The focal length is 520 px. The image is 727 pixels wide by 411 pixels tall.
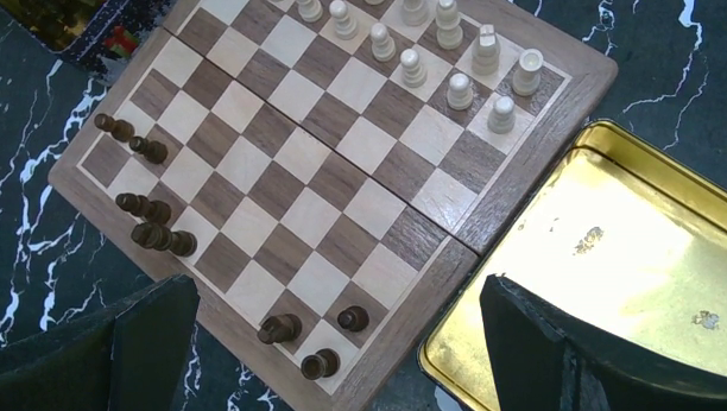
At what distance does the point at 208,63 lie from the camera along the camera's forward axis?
36.9cm

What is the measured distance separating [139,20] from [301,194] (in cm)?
19.2

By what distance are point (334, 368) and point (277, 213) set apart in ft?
0.345

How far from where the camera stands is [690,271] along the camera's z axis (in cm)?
29.8

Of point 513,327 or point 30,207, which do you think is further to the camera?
point 30,207

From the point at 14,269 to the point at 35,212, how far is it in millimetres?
47

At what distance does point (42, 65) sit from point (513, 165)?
39.4cm

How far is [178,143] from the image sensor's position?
362 mm

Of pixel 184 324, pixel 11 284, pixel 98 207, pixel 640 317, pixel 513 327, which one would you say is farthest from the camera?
pixel 11 284

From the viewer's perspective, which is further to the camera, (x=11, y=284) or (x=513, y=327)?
(x=11, y=284)

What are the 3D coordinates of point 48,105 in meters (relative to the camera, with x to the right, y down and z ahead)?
(-0.261, -0.083, 0.426)

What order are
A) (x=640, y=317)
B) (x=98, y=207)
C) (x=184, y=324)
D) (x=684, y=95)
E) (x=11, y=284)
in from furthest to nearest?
1. (x=11, y=284)
2. (x=98, y=207)
3. (x=684, y=95)
4. (x=640, y=317)
5. (x=184, y=324)

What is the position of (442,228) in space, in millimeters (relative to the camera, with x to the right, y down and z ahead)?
(47, 14, 311)

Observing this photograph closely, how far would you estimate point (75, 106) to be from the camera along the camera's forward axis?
16.50 inches

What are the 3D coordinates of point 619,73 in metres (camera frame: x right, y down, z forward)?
(0.164, -0.085, 0.333)

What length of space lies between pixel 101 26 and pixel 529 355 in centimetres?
37.9

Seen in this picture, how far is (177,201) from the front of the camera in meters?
0.354

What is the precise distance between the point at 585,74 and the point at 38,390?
31.8cm

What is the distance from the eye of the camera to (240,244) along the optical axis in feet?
1.108

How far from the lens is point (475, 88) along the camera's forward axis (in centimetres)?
32.6

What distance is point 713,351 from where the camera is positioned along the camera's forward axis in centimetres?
28.8

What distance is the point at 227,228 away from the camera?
0.342 m

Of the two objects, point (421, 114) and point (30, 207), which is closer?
point (421, 114)
